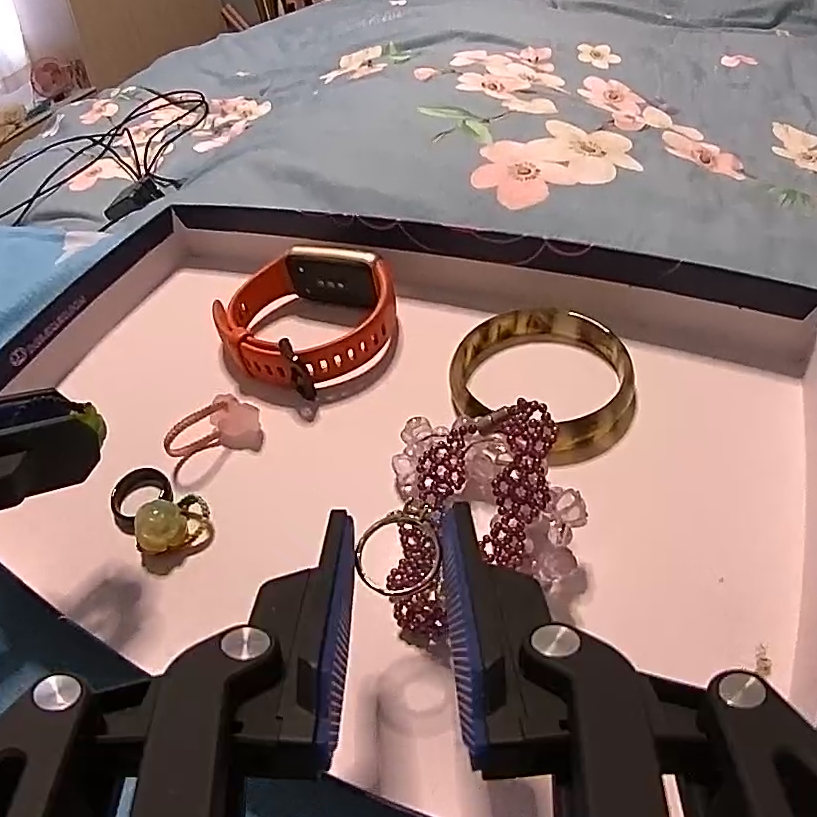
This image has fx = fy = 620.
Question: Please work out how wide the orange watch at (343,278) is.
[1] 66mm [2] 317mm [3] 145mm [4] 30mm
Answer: [1] 66mm

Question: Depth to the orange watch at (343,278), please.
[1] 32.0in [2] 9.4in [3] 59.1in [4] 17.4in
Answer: [2] 9.4in

